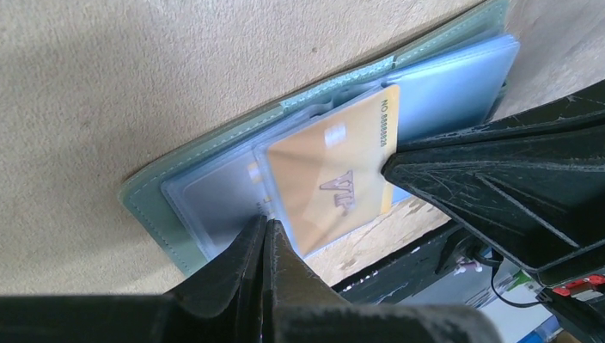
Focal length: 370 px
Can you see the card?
yes

